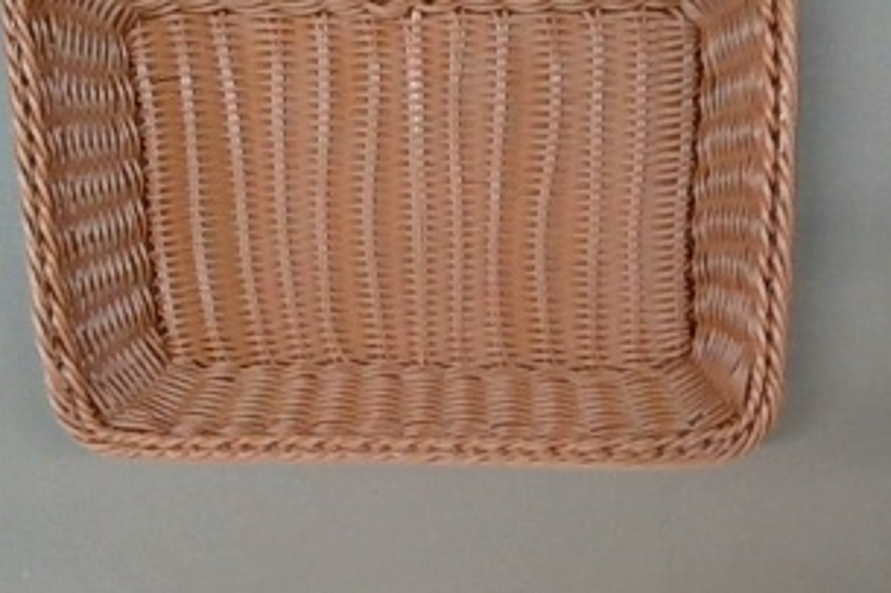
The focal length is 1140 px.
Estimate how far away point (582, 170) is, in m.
0.55
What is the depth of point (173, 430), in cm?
54.0
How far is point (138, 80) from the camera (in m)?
0.55
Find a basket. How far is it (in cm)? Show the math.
Pixel: (398, 182)
Edge pixels: (21, 184), (790, 184)
Span in pixels = 790 - 21 = 769 px
True span ≈ 34.3 cm
Distance = focal length · true span / span in pixels = 1140 · 34.3 / 769 = 50.8 cm
